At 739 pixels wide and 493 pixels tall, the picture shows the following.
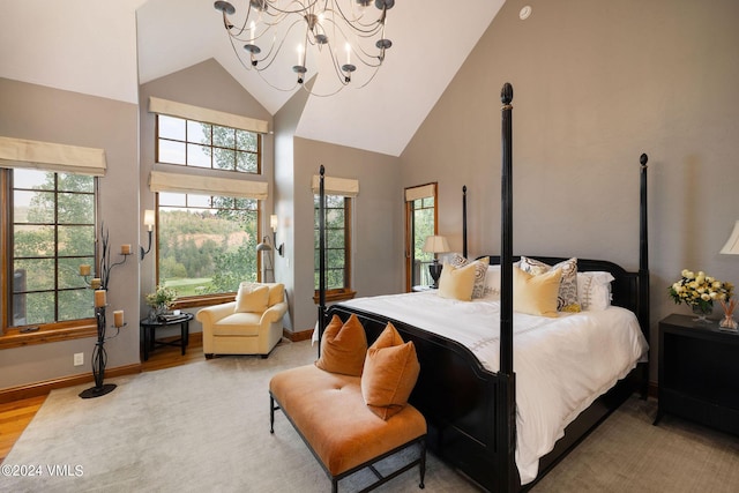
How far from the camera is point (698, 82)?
2586 mm

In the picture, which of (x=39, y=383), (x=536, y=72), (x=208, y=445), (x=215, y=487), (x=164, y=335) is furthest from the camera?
(x=164, y=335)

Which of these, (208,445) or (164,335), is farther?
(164,335)

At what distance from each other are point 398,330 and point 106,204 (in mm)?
3216

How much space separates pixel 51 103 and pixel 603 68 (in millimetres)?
5296

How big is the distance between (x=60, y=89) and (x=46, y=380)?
2.75 meters

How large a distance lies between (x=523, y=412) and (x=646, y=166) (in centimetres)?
257

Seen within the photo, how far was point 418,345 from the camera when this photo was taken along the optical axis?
2.12 meters

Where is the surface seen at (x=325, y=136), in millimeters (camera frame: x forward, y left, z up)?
(4590, 647, 1596)

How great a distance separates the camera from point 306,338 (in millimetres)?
4496

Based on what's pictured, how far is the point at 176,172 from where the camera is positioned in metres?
4.27

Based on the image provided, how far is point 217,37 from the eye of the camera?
401cm

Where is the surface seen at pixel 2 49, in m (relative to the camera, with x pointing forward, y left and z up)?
(2.67, 3.10, 1.67)

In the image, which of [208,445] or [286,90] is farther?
[286,90]

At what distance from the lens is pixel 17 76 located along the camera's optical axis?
2832mm

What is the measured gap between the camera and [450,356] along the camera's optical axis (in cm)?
187

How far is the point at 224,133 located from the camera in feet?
15.3

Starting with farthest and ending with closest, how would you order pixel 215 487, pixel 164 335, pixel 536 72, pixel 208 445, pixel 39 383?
pixel 164 335 > pixel 536 72 > pixel 39 383 > pixel 208 445 > pixel 215 487

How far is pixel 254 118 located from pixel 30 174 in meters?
2.66

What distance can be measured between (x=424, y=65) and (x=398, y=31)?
2.08ft

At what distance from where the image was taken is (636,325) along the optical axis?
2686mm

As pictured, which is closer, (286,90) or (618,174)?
(618,174)

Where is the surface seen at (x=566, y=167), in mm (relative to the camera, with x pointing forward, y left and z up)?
(3336, -2082, 830)
